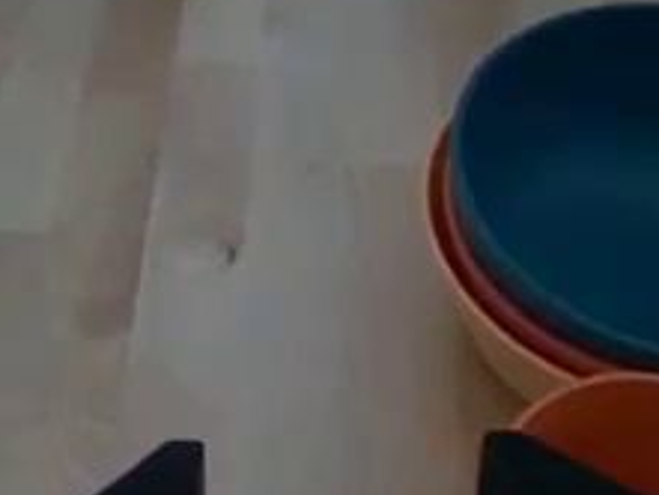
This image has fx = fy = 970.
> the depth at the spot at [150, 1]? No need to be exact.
roughly 51 cm
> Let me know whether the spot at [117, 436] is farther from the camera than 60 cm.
no
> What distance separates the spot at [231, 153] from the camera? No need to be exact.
roughly 44 cm
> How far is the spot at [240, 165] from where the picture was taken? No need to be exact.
roughly 44 cm
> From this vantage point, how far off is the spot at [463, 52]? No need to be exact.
roughly 48 cm
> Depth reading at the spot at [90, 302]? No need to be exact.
roughly 39 cm
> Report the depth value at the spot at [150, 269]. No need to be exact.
roughly 40 cm
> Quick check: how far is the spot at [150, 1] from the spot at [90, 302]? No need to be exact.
roughly 19 cm
